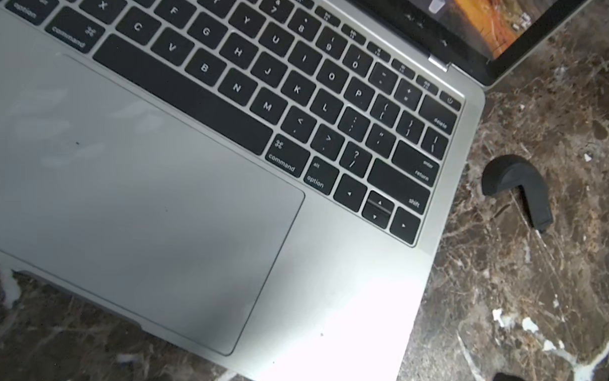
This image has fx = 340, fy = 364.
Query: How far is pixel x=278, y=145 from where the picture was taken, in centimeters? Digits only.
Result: 18.8
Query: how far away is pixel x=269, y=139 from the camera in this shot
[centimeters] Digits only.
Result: 18.8
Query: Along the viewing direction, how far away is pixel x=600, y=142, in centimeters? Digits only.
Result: 25.4
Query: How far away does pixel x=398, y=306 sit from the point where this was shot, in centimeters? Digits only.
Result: 18.3
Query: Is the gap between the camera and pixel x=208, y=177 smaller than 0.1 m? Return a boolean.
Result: false
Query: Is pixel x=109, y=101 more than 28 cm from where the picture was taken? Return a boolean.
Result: false
